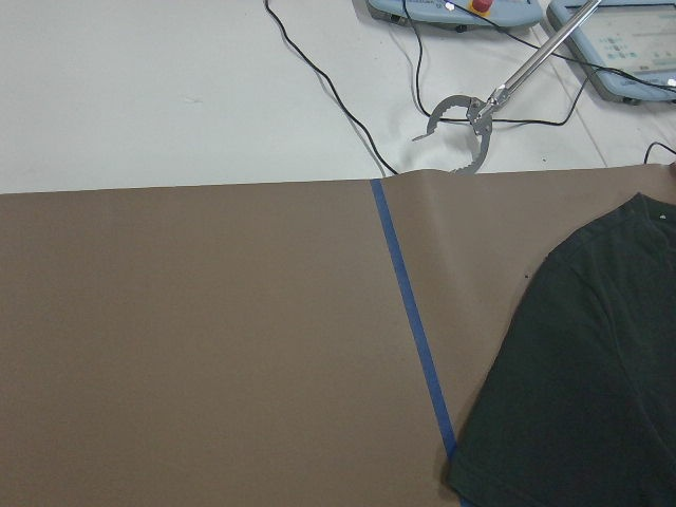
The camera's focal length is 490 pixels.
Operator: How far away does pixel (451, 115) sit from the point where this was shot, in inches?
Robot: roughly 26.8in
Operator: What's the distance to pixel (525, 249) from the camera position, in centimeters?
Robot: roughly 46.4cm
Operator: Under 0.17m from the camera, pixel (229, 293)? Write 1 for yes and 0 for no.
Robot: 0
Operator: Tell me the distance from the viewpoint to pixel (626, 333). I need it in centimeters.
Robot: roughly 43.8cm
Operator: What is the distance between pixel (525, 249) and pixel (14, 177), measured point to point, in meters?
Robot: roughly 0.521m
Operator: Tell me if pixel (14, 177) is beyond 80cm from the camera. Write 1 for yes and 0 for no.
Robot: 0
